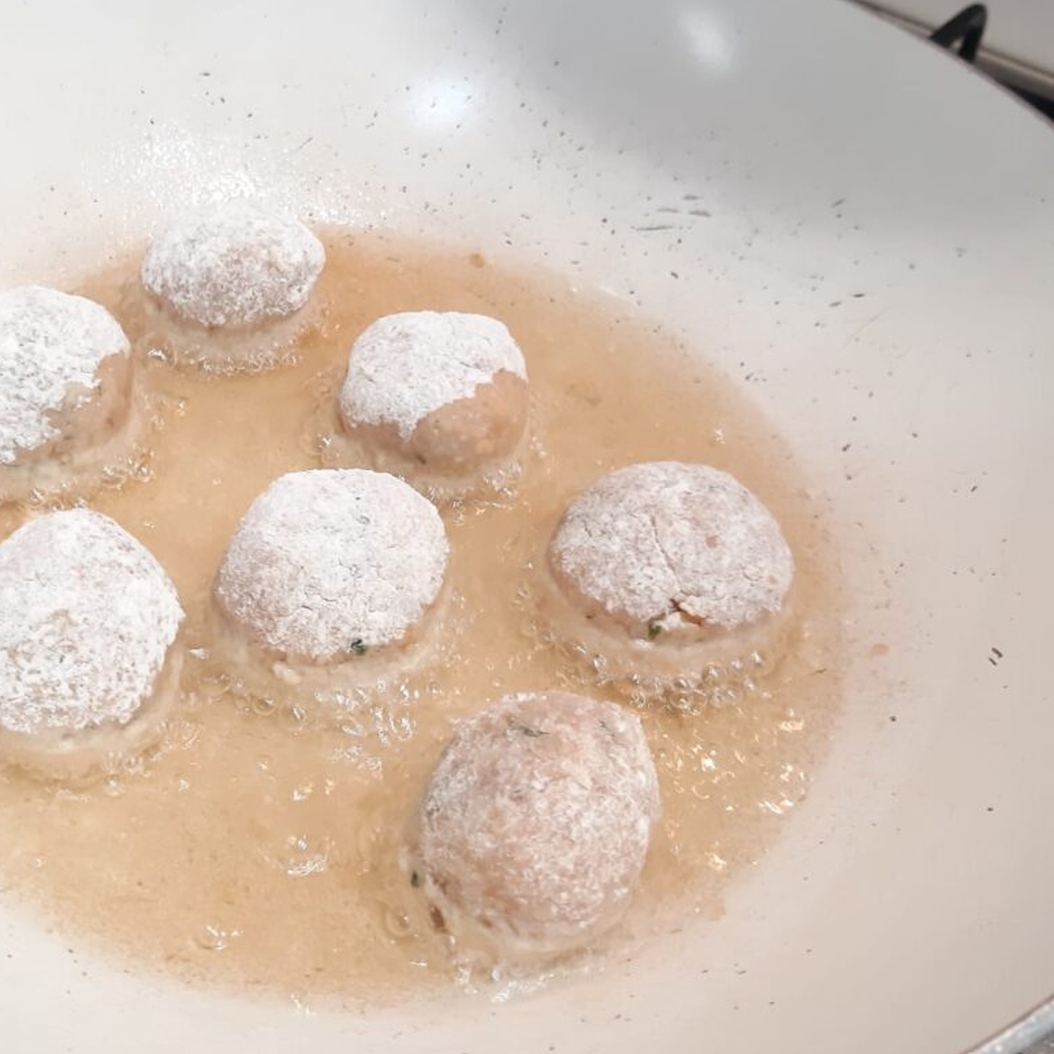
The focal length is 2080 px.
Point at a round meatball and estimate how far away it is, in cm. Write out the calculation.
Location: (535, 826)
Opposite edges: (470, 954), (599, 703)
Span in pixels = sqrt((599 - 470)^2 + (954 - 703)^2) = 282 px
Physical span ≈ 4.4 cm
Distance from the camera = focal length * physical span / span in pixels = 2080 * 4.4 / 282 = 32.5 cm
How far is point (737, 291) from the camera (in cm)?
41.9
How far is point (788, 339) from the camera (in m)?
0.411
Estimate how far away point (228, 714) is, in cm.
35.5
